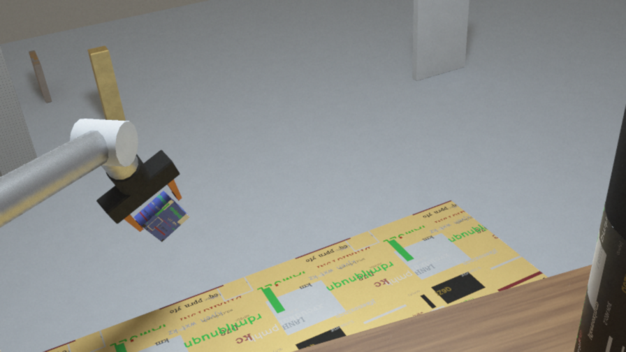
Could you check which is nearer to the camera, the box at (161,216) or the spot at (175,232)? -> Pretty sure it's the box at (161,216).
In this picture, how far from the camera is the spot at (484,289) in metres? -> 1.29 metres, roughly.
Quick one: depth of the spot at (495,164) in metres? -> The depth is 2.81 metres.
